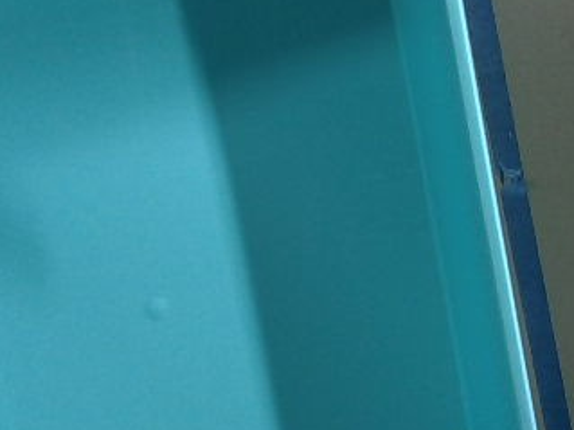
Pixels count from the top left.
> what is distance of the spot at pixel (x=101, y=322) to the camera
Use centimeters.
Roughly 33.3 centimeters from the viewpoint.
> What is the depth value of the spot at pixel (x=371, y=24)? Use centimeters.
The spot at pixel (x=371, y=24) sits about 31.0 centimeters away.
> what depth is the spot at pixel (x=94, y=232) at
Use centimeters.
The depth is 32.9 centimeters.
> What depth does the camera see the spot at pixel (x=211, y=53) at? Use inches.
I'd say 12.5 inches.
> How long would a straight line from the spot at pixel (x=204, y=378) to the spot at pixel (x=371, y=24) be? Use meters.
The distance is about 0.151 meters.
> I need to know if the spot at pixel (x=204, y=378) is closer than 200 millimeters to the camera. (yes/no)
no
